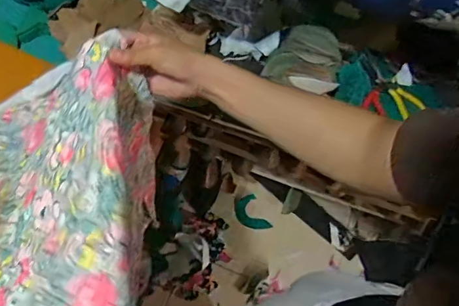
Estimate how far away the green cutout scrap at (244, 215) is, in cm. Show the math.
Opposite edges: (242, 196), (262, 230)
Actual size ≈ 11.3 cm
Apparent size = √((262 − 242)² + (230 − 196)²) = 39 px
Focal length ≈ 450 px
Depth = focal length × actual size / apparent size = 450 × 11.3 / 39 = 130.4 cm
